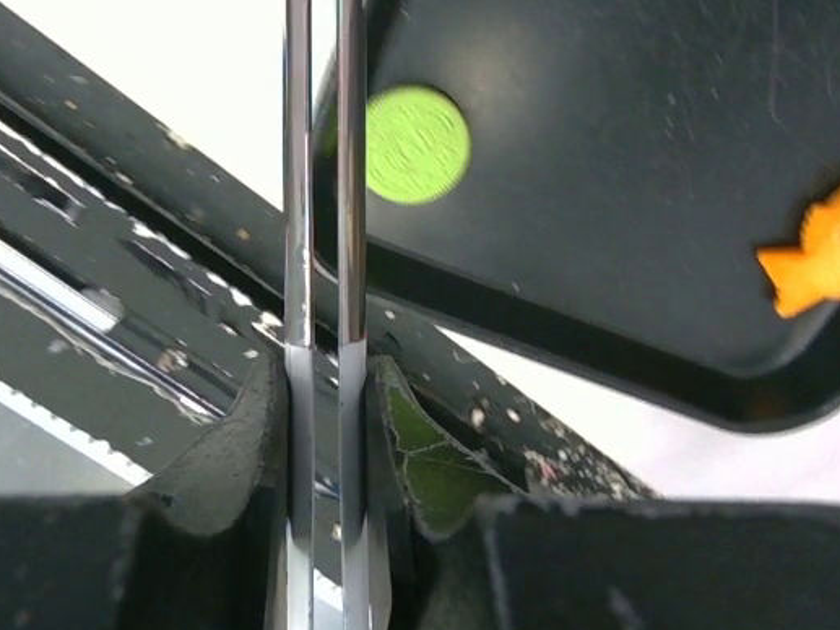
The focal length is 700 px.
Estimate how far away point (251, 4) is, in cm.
25.4
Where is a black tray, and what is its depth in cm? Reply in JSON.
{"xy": [756, 46], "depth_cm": 24.6}
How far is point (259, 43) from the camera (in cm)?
26.0
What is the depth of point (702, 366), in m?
0.30
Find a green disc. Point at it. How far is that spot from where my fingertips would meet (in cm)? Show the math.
Where the fingertips would meet: pixel (331, 367), depth ~ 15.0 cm
Green disc: pixel (416, 127), depth ~ 26.2 cm
Forward = object depth - fingertip depth = 26.2 - 15.0 = 11.2 cm
Right of the fingertips ~ 3.0 cm
Down from the fingertips ~ -7.7 cm
Straight-line distance = sqrt(forward**2 + right**2 + down**2) = sqrt(11.2**2 + 3.0**2 + (-7.7)**2) = 13.9 cm
